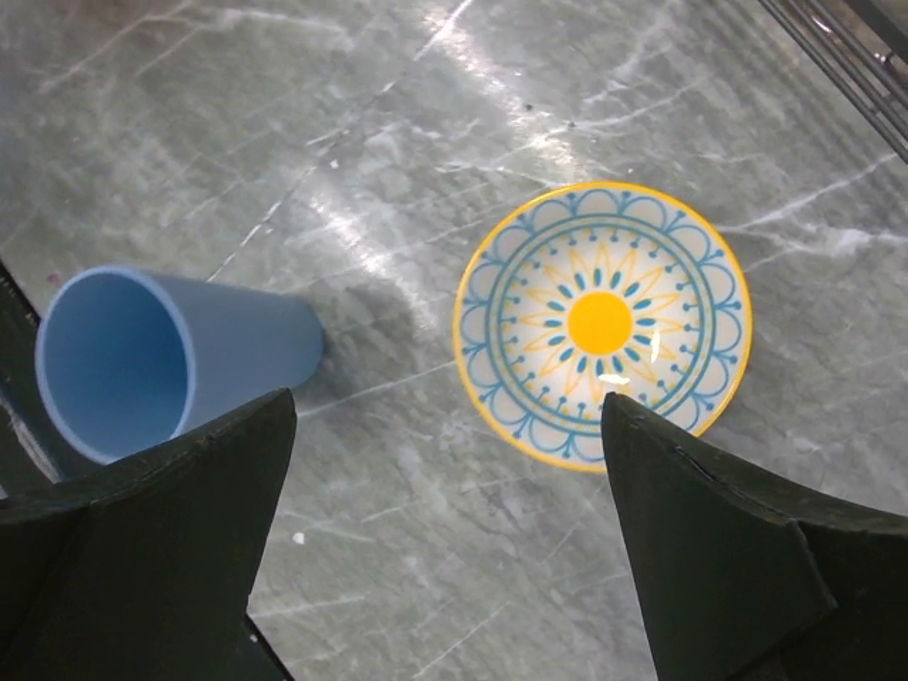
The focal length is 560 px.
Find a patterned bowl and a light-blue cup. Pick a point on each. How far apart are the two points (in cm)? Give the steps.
Patterned bowl: at (603, 290), depth ≈ 27.4 cm
Light-blue cup: at (146, 355), depth ≈ 29.9 cm
Gap across the image ≈ 24.2 cm
Depth gap = 29.9 - 27.4 = 2.5 cm
Distance = sqrt(gap across the image^2 + depth gap^2) = sqrt(24.2^2 + 2.5^2) = 24.3 cm
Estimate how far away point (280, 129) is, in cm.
35.1
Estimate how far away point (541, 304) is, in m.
0.281
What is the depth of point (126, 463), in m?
0.094
